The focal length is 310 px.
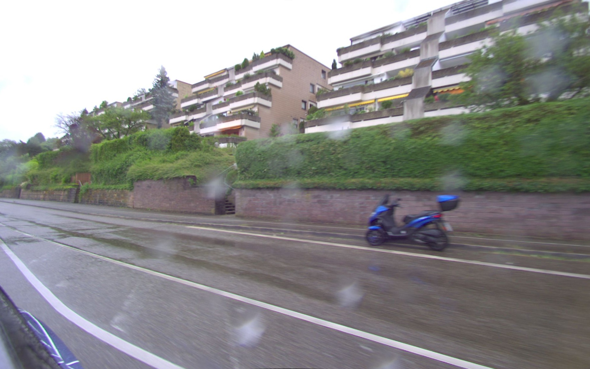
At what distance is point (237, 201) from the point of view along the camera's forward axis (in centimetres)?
1789

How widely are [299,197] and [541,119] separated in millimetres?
8224

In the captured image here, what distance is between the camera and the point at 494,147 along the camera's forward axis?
353 inches

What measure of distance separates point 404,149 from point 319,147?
3326mm

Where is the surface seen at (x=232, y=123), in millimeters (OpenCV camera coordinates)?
(-6456, -6410, 33895)

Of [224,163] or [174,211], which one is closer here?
[174,211]

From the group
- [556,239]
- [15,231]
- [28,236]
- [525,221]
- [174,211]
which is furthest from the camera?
[174,211]

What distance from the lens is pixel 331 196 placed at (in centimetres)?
1207

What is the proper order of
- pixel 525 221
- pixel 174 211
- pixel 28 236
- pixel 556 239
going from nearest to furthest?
pixel 556 239 < pixel 525 221 < pixel 28 236 < pixel 174 211

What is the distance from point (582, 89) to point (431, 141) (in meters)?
4.98

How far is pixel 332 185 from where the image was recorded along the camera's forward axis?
38.8 feet

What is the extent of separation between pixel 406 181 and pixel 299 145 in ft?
15.2

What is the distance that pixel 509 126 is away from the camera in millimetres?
8806

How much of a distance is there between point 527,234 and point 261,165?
9.92m

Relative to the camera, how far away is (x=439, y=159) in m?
9.86

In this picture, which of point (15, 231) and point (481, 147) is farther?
point (15, 231)

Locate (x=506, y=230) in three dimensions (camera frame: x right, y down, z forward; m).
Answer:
(6.38, 1.34, 9.06)

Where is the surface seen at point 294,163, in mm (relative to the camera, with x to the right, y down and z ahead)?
(180, -829, 13051)

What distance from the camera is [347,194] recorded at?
11682mm

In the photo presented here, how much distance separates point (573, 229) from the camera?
27.2ft

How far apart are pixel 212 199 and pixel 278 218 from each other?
4.42m

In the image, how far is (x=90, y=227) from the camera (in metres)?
12.5

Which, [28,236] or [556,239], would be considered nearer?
[556,239]
